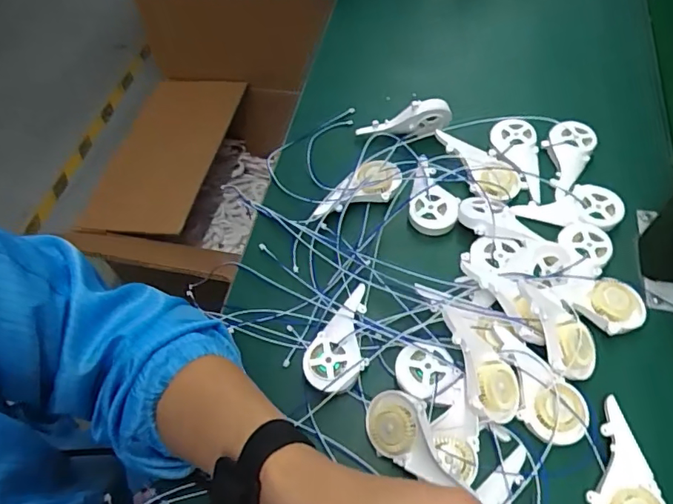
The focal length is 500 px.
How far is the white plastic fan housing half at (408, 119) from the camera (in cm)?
51.0
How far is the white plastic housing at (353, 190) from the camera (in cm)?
47.1
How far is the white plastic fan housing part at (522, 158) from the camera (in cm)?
49.4
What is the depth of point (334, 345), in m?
0.393
